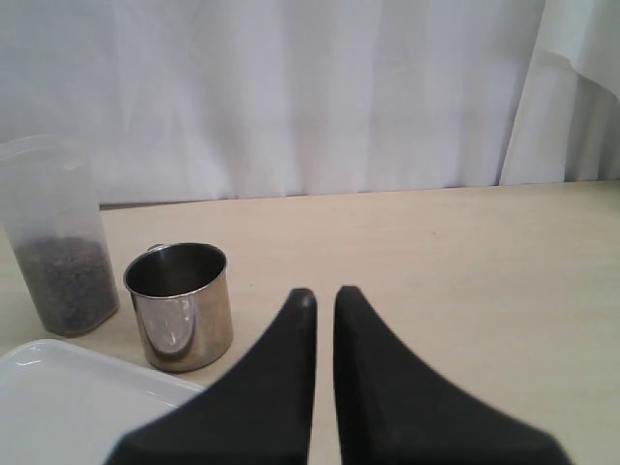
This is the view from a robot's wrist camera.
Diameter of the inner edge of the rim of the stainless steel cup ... 74 mm
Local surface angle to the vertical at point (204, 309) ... 6°
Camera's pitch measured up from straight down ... 62°
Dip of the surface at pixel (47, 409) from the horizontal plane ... 1°
